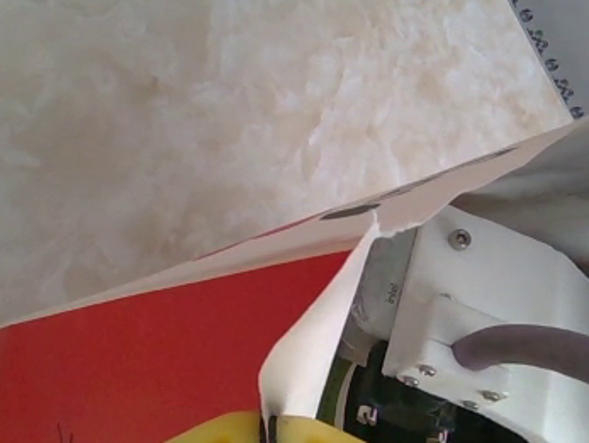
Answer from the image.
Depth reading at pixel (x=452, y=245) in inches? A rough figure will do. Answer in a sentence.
I'd estimate 7 inches.
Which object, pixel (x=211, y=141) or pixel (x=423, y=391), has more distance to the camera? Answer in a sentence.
That would be pixel (x=211, y=141).
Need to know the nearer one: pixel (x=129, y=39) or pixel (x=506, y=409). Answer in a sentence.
That's pixel (x=506, y=409).
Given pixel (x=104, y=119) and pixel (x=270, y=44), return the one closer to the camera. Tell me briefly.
Closer: pixel (x=104, y=119)
